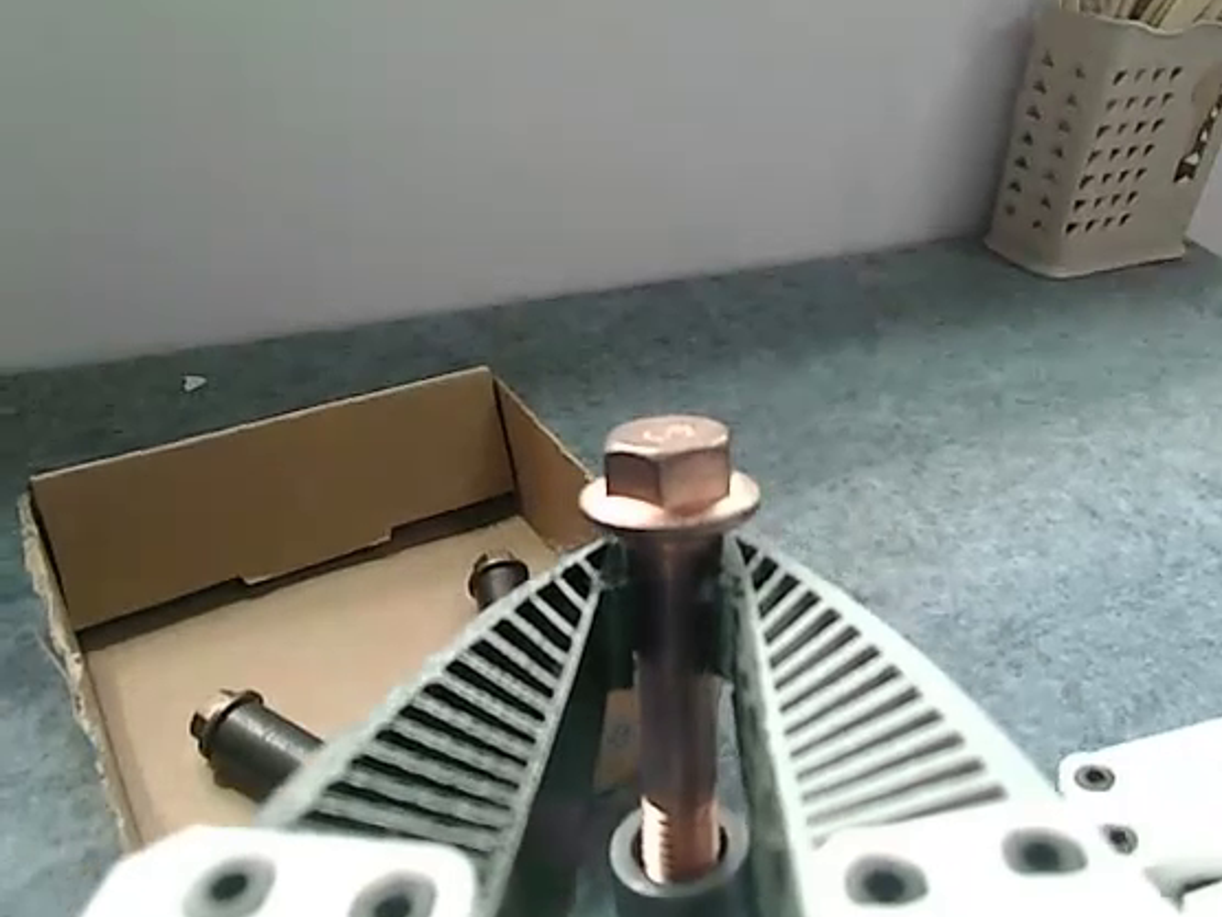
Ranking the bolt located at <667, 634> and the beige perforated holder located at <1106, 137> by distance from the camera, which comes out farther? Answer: the beige perforated holder
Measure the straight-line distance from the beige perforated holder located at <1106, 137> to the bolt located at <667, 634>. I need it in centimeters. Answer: 57.6 centimeters
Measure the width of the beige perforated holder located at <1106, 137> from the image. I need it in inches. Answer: 5.5 inches
